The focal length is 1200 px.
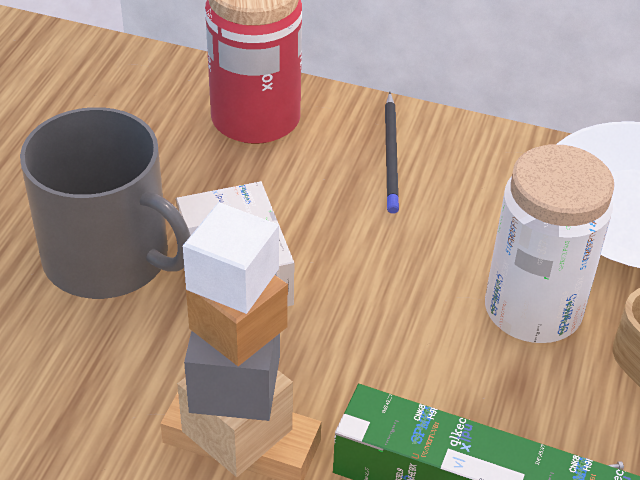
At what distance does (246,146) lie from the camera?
95.1 cm

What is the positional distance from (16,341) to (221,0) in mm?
282

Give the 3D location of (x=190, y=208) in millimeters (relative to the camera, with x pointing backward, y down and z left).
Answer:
(-836, -22, 90)

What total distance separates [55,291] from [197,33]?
2.148 feet

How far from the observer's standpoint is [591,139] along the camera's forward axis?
93.8 centimetres

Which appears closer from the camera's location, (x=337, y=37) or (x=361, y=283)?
(x=361, y=283)

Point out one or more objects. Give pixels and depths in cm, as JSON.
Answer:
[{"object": "mug", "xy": [104, 225], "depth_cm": 78.5}, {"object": "block", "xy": [231, 257], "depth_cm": 60.4}]

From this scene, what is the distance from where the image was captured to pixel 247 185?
0.854 metres

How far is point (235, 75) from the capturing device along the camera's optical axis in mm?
900

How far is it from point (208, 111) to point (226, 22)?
12.1cm

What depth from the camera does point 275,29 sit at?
874 millimetres

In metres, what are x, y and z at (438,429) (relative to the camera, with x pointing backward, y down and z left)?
(-0.711, 0.113, -0.070)

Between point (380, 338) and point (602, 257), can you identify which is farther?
point (602, 257)

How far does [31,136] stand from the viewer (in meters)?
0.805

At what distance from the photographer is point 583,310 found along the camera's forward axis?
2.653ft

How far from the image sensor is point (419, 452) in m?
0.699

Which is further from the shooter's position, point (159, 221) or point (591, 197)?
point (159, 221)

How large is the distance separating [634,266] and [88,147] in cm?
39.3
